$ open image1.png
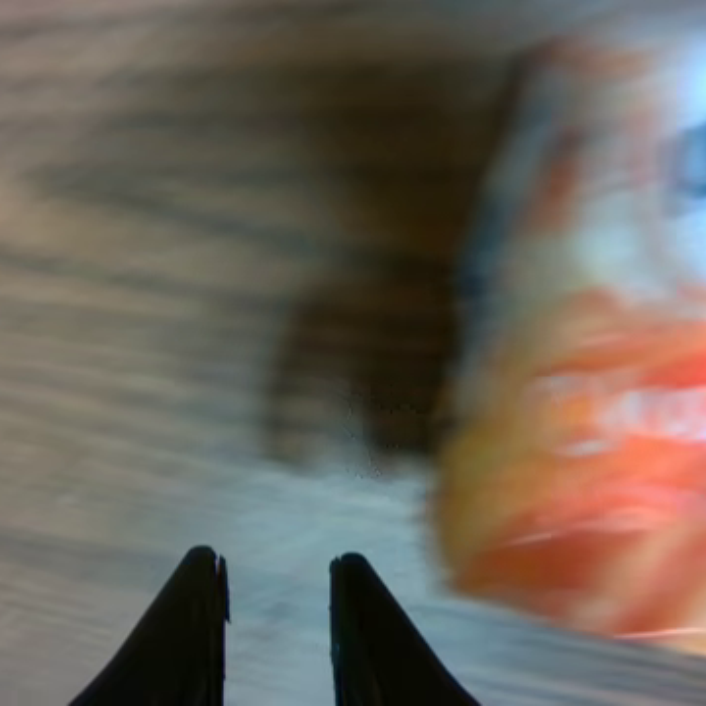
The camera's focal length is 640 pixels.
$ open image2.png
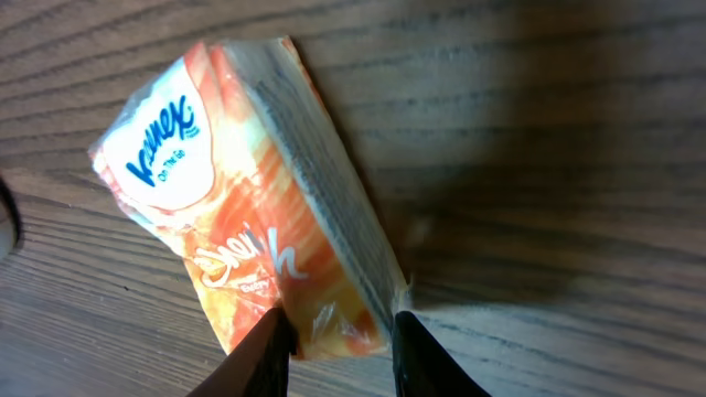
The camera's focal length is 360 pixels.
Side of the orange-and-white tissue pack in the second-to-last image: right.
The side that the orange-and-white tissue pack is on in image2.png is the left.
